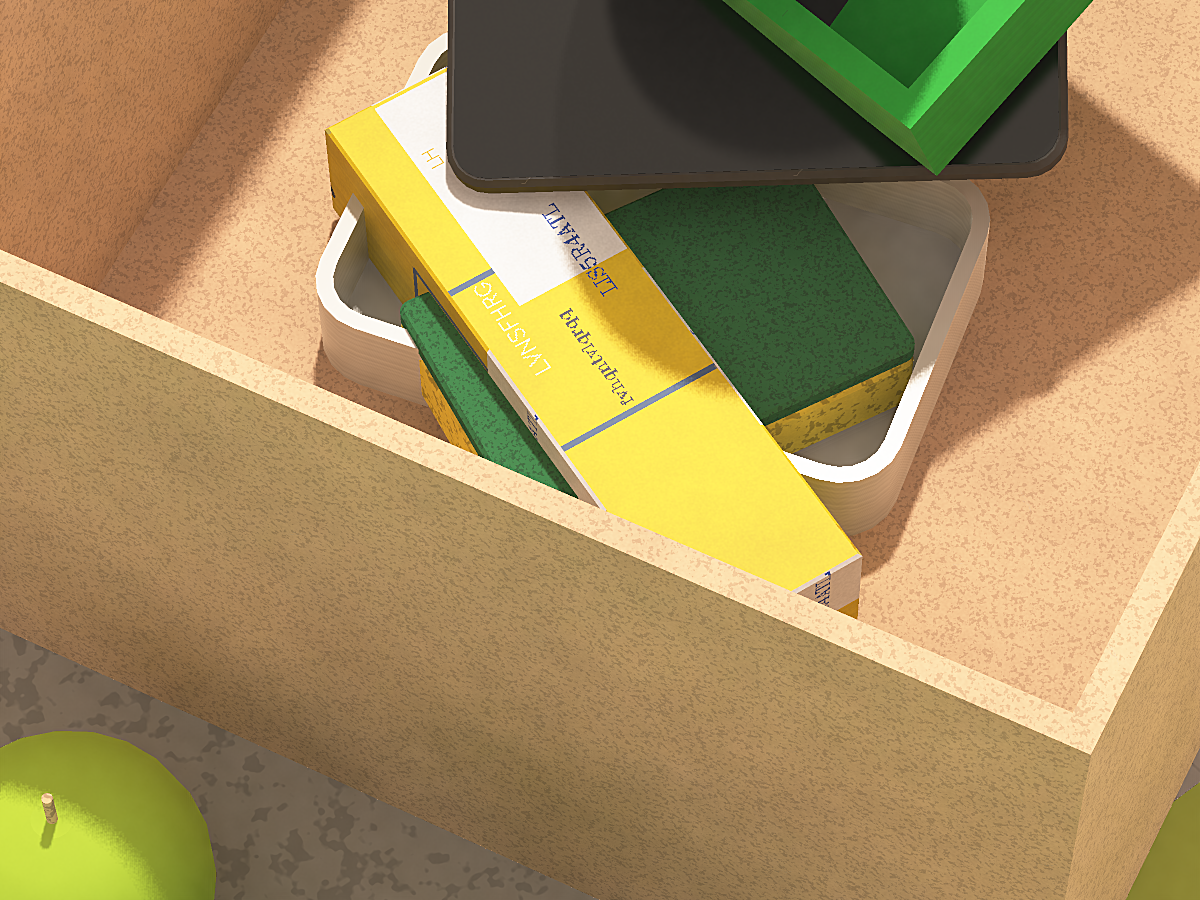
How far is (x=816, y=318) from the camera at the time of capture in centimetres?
112.0

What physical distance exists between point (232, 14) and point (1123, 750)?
34.0 cm

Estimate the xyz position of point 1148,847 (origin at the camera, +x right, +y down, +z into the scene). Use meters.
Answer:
(0.126, 0.091, 1.079)

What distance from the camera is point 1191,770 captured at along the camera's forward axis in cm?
109.4

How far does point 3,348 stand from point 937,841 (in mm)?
221

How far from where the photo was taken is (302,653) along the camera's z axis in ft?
3.43

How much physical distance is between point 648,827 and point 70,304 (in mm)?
179

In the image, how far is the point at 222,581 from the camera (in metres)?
1.03

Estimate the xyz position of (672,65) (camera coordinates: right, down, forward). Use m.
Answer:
(0.017, -0.092, 1.119)

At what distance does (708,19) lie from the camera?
1120 millimetres

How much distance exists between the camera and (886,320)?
44.08 inches

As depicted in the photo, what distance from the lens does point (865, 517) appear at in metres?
1.12

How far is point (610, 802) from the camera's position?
103.2 centimetres

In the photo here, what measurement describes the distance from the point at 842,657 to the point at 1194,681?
0.441 ft

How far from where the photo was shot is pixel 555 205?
3.691 feet

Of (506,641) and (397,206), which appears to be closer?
(506,641)

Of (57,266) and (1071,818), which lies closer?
(1071,818)

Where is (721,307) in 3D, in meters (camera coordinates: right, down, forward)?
(0.029, -0.034, 1.122)

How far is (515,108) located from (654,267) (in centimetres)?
5.1

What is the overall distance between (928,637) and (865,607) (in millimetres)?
17
